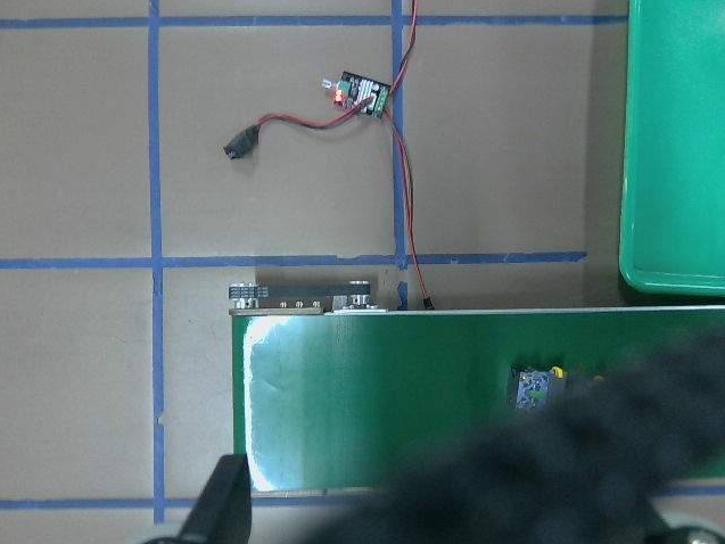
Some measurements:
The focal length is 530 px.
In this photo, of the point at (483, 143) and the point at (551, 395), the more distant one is the point at (483, 143).
